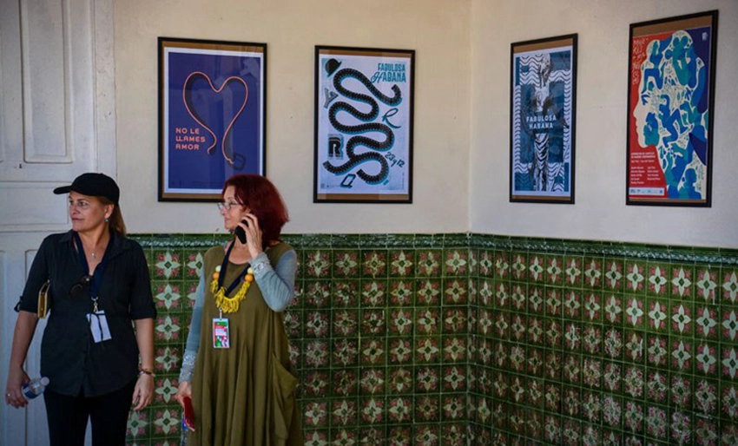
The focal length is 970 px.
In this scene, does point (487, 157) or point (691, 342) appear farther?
point (487, 157)

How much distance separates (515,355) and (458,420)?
0.68 metres

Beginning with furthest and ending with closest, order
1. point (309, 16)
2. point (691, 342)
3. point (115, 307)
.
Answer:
point (309, 16) > point (691, 342) > point (115, 307)

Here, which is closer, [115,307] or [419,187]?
[115,307]

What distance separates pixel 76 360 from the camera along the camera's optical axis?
414 centimetres

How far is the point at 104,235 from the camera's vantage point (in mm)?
4375

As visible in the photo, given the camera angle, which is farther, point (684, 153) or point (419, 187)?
point (419, 187)

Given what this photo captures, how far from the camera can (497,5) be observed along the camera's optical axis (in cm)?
626

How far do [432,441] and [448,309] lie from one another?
88cm

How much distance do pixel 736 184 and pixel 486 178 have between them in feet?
6.09

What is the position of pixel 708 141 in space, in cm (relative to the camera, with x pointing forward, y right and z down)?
(500, 174, -42)

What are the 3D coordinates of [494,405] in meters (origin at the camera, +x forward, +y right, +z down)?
(6.28, 0.81, 1.18)

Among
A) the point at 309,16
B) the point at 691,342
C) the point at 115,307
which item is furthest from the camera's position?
the point at 309,16

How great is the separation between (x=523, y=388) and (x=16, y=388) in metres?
3.12

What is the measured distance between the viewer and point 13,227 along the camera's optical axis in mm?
5645

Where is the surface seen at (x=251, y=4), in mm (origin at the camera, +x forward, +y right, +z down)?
(5984, -723, -1342)

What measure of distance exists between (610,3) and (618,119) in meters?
0.66

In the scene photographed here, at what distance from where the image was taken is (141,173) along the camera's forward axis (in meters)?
5.82

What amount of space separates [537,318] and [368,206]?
1.29 metres

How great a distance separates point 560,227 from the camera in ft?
19.1

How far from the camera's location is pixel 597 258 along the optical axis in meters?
5.56

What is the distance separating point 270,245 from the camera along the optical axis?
4609 millimetres

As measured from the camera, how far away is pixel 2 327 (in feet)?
18.5
